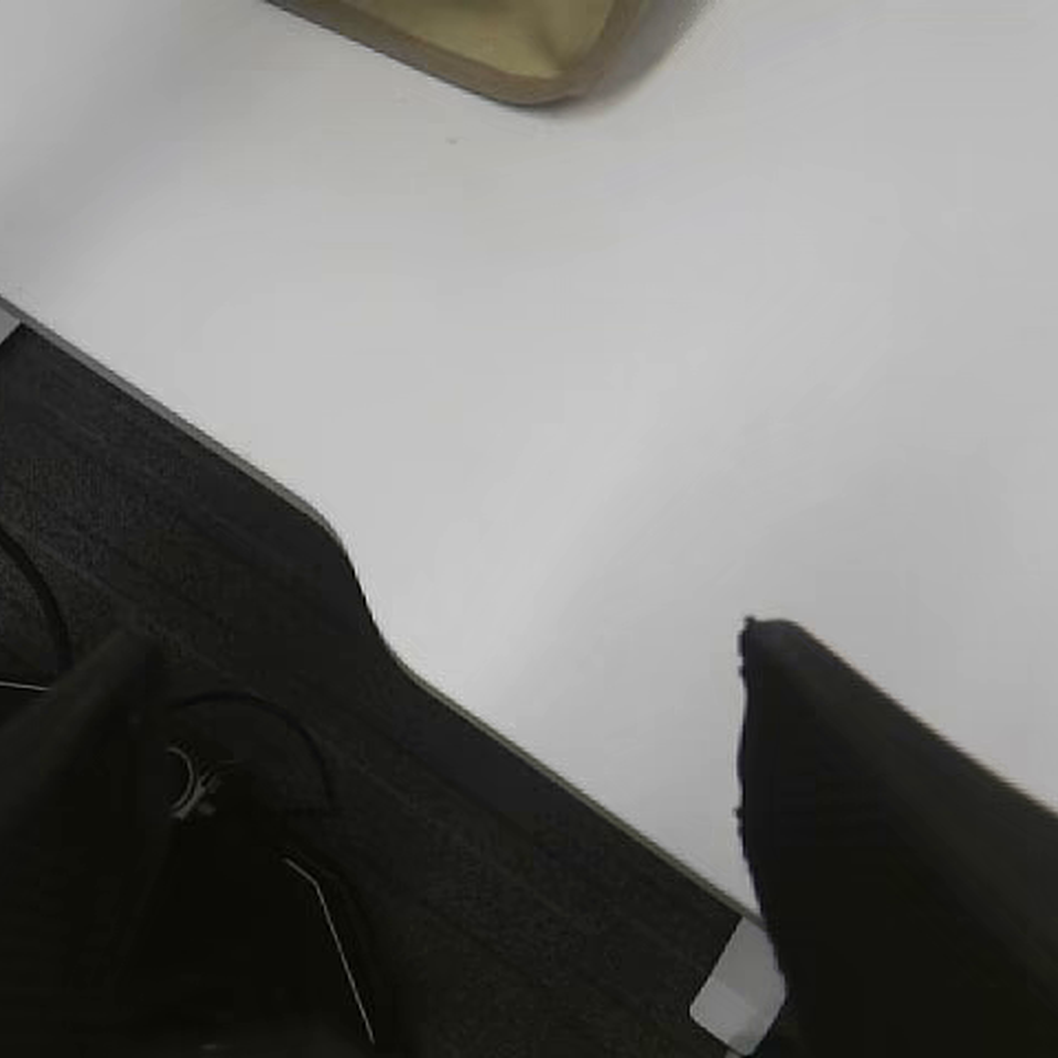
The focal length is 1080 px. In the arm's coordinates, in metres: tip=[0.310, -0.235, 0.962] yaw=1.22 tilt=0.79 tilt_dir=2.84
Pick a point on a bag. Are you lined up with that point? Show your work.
Bag: pixel (497, 47)
Where the gripper would land if lowered vertically: (488, 871)
Offset right in the picture ≈ 0.011 m
Offset up in the picture ≈ 0.256 m
Picture right, in the arm's axes = (cos(yaw), sin(yaw)) = (cos(1.22), sin(1.22)) = (0.344, 0.939)
Picture up, in the arm's axes = (-sin(yaw), cos(yaw)) = (-0.939, 0.344)
Move = offset right × picture right + offset up × picture up = 0.011 × (0.344, 0.939) + 0.256 × (-0.939, 0.344) = (-0.237, 0.098) m
Goal = tip + move = (0.310, -0.235) + (-0.237, 0.098) = (0.073, -0.137) m
Length of the move = √((-0.237)² + 0.098²) = 0.256 m
Lined up (within 0.02 m)? 0.256 ≥ 0.02, so no
